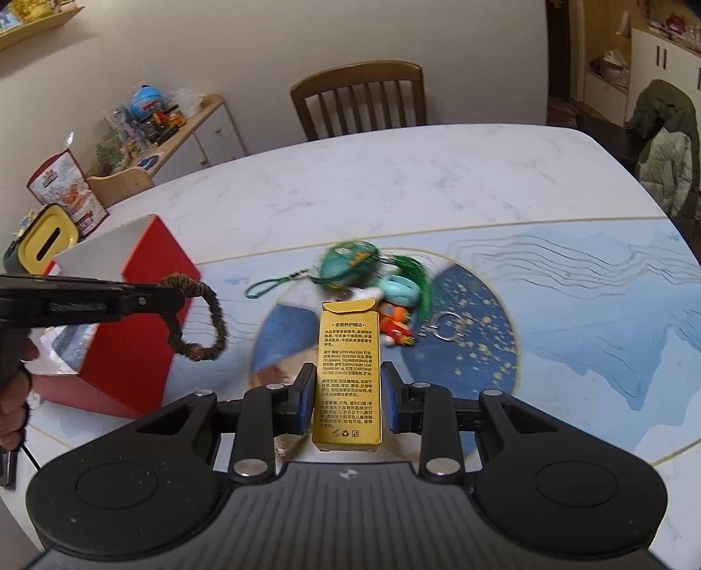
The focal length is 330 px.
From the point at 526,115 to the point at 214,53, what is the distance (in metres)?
1.210

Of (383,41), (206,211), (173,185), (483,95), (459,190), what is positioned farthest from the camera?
(483,95)

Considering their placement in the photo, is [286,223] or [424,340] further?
[286,223]

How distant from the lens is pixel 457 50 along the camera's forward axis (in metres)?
0.866

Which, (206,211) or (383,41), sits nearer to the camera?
(206,211)

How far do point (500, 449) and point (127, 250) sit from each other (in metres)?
0.450

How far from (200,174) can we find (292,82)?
645mm

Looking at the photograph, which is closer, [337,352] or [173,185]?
[337,352]

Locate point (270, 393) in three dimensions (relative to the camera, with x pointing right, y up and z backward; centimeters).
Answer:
(-2.3, -3.0, -9.3)

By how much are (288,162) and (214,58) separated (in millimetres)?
815

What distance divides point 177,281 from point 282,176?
35.1cm

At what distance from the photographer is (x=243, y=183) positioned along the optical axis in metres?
0.530

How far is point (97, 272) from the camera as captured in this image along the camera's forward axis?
15.41 inches

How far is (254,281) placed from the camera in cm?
36.5

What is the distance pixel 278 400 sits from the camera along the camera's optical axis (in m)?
0.098

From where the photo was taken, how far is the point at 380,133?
53.9 centimetres

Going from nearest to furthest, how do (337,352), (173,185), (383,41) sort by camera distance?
(337,352) < (173,185) < (383,41)

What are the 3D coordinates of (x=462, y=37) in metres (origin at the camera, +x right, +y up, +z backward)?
(0.395, 0.878, -0.825)

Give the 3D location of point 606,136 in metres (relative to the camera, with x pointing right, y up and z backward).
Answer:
(1.123, 0.680, -0.966)

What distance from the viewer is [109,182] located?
648 mm

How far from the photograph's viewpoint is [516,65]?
86.7cm

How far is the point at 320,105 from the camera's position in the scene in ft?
3.246

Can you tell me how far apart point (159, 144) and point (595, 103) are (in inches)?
117.96
